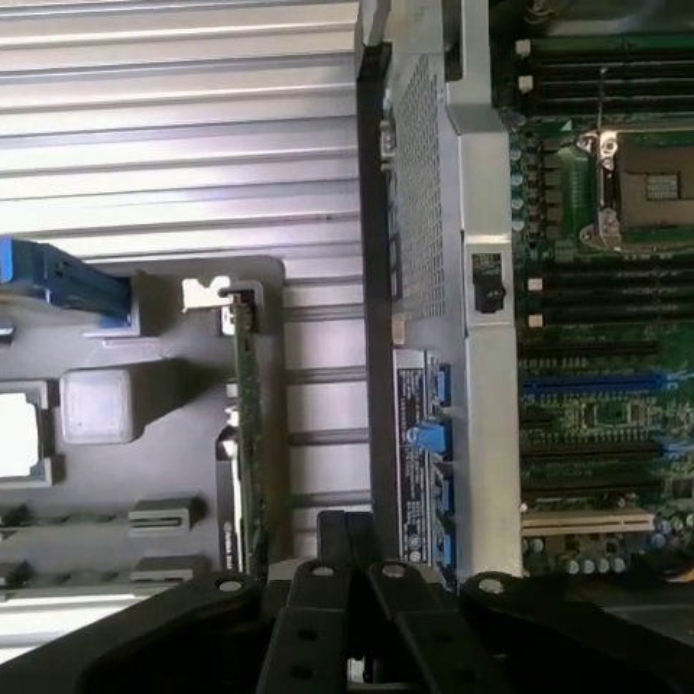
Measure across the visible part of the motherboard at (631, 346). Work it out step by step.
Actual span ≈ 31.7 cm
Opposite edges: (631, 38), (631, 566)
Span in the image = 566 - 38 = 528 px
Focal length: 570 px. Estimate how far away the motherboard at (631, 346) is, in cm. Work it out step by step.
Depth = focal length × actual span / span in the image = 570 × 31.7 / 528 = 34.2 cm
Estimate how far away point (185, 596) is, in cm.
9.7
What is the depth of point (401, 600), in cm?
9.7
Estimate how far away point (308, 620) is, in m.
0.088
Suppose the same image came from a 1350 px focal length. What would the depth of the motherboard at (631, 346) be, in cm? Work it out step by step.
Depth = focal length × actual span / span in the image = 1350 × 31.7 / 528 = 81.1 cm
